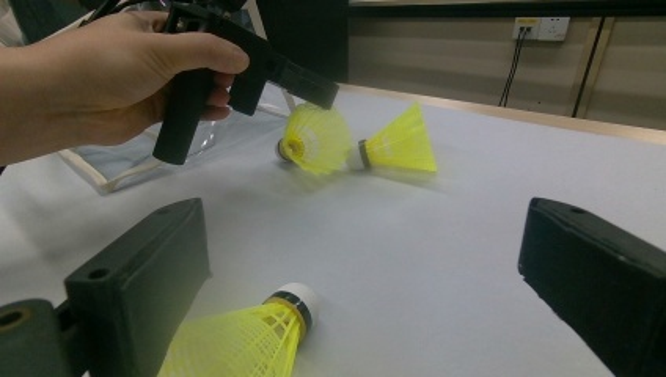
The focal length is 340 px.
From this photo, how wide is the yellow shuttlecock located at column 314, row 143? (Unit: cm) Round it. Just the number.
6
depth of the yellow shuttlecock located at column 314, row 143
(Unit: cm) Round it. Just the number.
30
